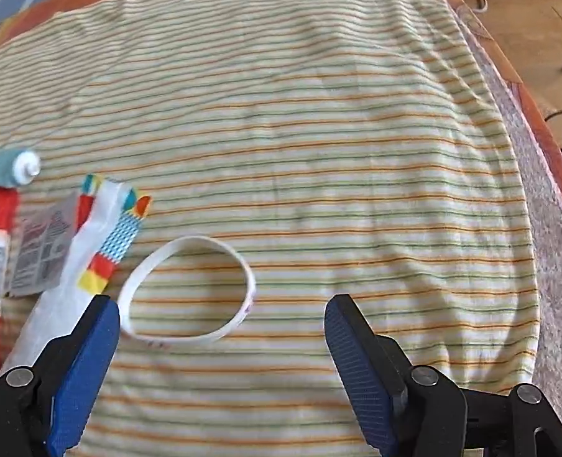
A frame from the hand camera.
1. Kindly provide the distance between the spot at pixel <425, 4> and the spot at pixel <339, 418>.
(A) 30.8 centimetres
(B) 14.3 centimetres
A
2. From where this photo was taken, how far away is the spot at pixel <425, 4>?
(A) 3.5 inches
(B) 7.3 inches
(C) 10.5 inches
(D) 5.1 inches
C
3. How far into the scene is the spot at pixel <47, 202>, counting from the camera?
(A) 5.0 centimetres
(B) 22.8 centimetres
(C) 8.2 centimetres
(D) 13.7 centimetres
B
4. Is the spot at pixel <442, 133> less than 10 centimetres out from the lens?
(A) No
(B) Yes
A
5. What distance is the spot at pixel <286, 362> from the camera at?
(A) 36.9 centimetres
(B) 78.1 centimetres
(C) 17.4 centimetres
C
